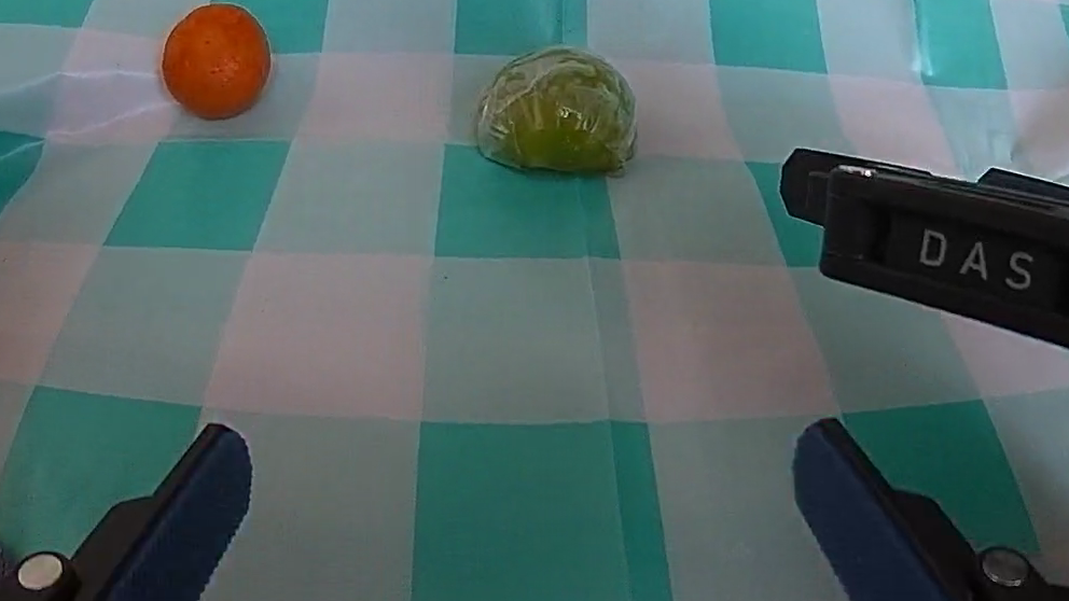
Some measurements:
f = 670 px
<question>Seen from the reverse side of a transparent slide of this photo, which side of the orange @ (218, 49) is the green fruit @ (559, 107) on: left or right?</question>
<answer>Left</answer>
<question>Should a rope on the orange @ (218, 49) be pulled leftwards to centre it in the frame?</question>
<answer>No</answer>
